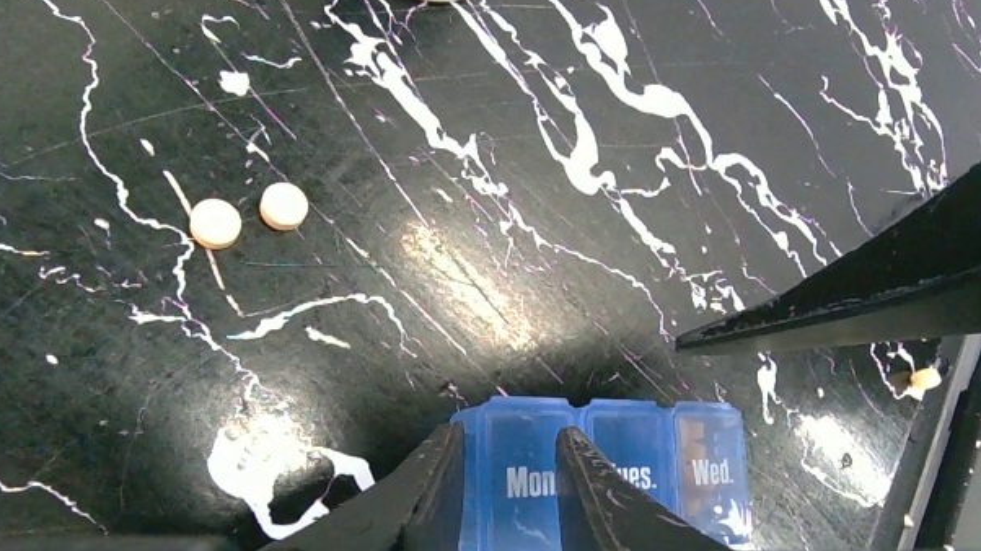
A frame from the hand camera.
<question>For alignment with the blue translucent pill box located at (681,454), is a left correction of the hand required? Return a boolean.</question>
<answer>false</answer>
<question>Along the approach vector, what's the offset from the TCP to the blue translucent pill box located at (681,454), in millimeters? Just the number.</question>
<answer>9</answer>
